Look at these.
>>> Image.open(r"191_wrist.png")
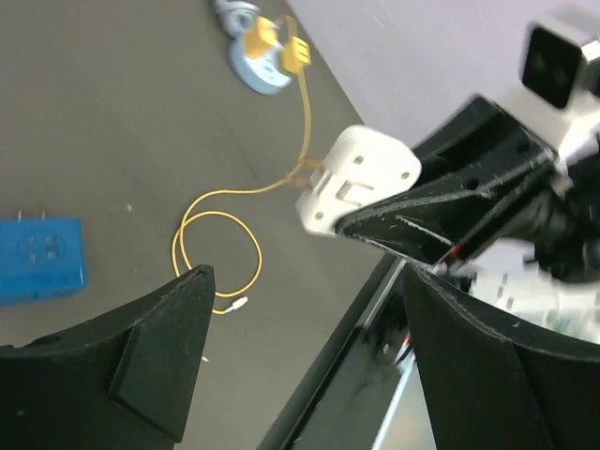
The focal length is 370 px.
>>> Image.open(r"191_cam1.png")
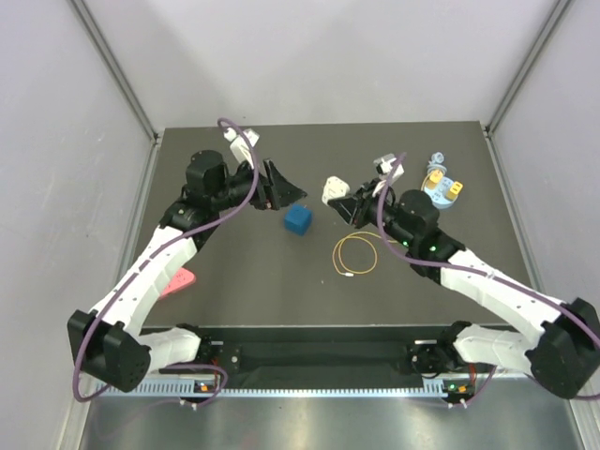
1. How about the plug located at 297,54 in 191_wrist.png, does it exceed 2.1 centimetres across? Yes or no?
yes
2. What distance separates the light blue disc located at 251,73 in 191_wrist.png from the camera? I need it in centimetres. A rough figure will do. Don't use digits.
fifty-six centimetres
